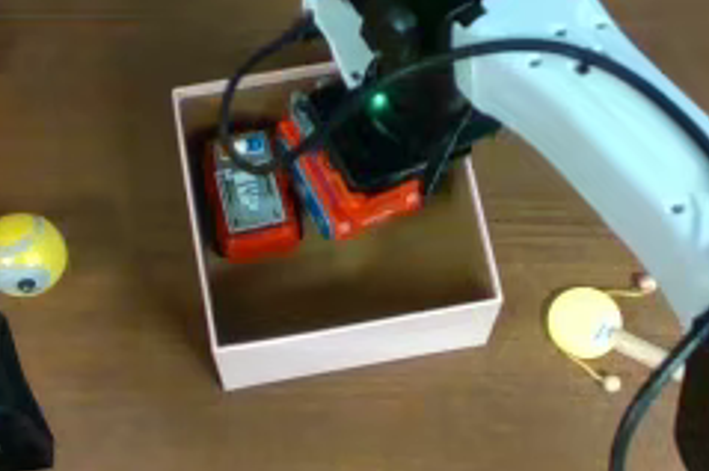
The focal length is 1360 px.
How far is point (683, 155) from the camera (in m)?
0.532
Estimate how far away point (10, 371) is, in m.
0.757
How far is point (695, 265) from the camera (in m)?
0.505
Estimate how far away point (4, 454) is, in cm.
73.8
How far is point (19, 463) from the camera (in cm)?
74.8
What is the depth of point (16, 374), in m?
0.757
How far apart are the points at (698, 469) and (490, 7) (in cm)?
21.4
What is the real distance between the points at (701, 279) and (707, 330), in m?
0.026
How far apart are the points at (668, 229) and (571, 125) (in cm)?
6.4
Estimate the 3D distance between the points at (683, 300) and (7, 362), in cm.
39.8
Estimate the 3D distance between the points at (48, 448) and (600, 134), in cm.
37.0
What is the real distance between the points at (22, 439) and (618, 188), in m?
0.356
